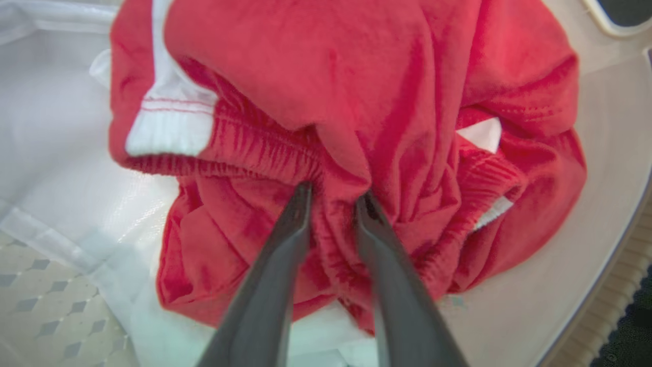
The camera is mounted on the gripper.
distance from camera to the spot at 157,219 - 0.132 metres
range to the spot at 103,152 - 0.120 metres
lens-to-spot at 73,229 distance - 0.117 metres
